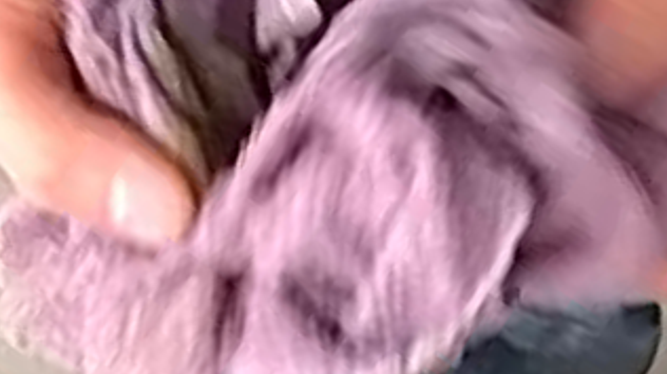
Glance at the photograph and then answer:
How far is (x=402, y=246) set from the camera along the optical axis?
0.256 meters

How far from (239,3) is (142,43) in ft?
0.092

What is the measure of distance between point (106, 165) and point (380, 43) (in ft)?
0.189

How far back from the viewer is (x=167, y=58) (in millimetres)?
297

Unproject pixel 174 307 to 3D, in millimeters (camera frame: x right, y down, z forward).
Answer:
(-31, 23, 295)

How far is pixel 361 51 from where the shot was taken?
276 millimetres

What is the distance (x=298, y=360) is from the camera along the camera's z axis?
27.3 cm

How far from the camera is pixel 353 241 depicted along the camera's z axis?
0.263m

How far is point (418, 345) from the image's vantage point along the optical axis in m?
0.254

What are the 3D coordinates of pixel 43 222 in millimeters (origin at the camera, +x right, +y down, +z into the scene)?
(-63, 8, 329)

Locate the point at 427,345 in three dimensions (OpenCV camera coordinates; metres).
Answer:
(0.015, 0.026, 0.254)

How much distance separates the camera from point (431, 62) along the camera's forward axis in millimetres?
279

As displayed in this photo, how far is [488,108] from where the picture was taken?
276mm

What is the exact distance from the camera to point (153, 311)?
0.971ft

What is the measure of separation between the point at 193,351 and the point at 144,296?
14 mm
